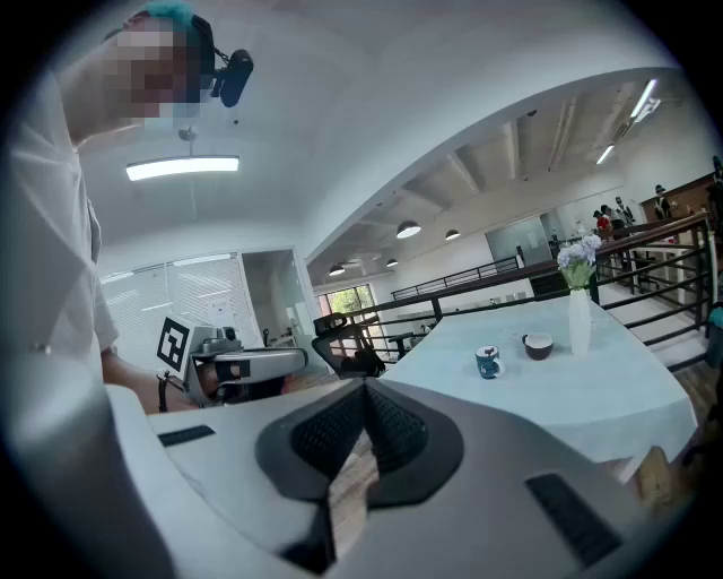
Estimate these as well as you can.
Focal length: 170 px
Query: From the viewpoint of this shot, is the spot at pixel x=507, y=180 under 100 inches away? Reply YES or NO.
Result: NO.
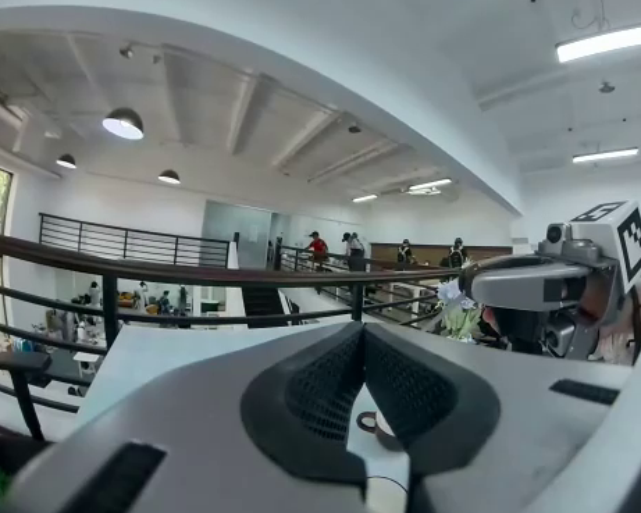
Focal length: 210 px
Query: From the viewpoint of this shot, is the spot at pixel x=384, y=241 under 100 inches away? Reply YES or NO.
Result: NO.
